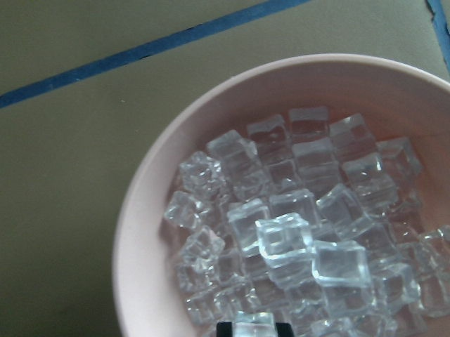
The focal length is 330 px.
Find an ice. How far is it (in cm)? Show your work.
Location: (308, 122)
Endpoints: (290, 126), (327, 122)
Size in pixels = √((327 − 290)² + (126 − 122)²) = 37 px
Actual size ≈ 2.2 cm
Depth = focal length × actual size / size in pixels = 330 × 2.2 / 37 = 19.6 cm
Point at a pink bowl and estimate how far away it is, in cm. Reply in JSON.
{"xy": [402, 101], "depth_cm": 16.3}
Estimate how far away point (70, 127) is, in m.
0.252
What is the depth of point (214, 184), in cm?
19.1
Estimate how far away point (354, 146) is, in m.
0.187
